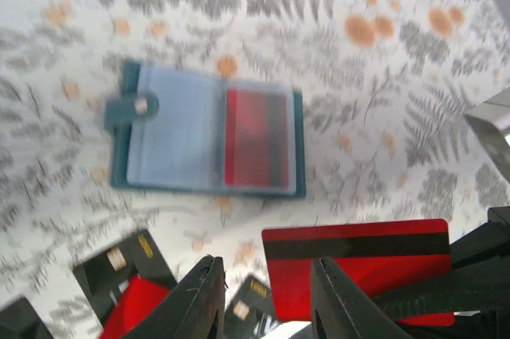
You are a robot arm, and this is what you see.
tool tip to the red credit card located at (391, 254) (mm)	80
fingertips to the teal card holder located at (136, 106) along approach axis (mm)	150
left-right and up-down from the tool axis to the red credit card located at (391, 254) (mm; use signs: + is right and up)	[+56, -33]
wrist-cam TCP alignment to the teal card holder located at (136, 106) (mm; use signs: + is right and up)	[-92, +5]
